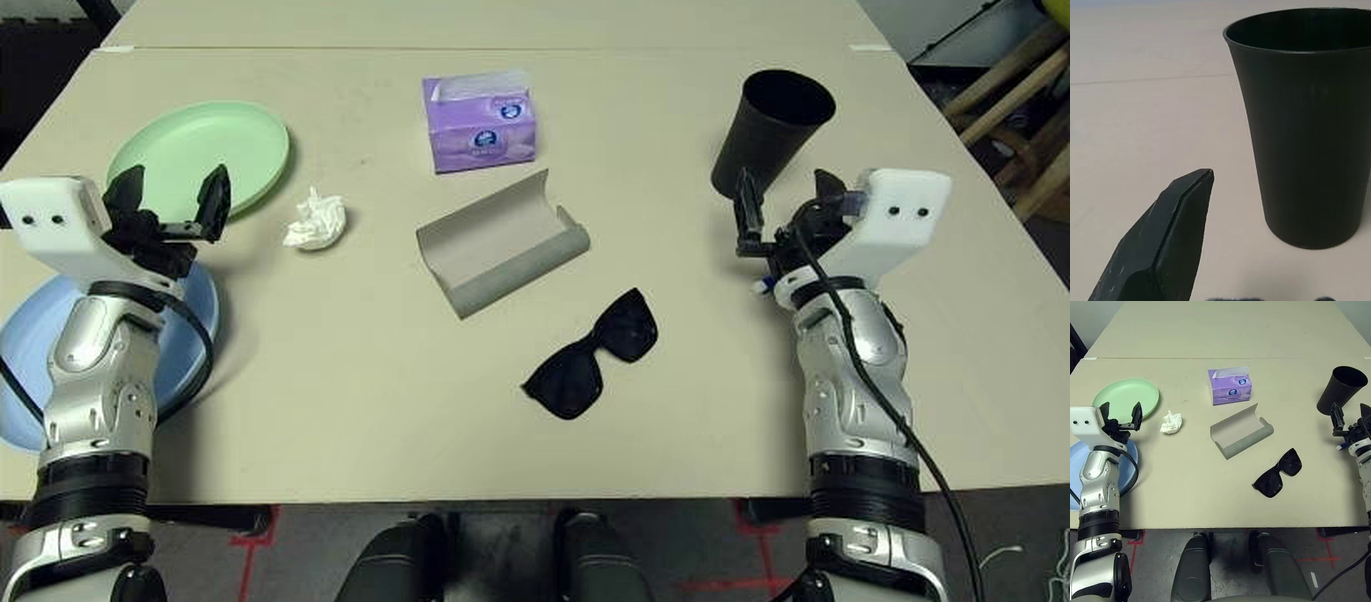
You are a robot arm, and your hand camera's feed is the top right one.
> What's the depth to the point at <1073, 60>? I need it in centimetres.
Estimated at 61.2 centimetres.
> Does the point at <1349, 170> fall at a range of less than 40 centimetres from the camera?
yes
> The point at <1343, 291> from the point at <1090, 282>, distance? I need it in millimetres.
143 millimetres or so.
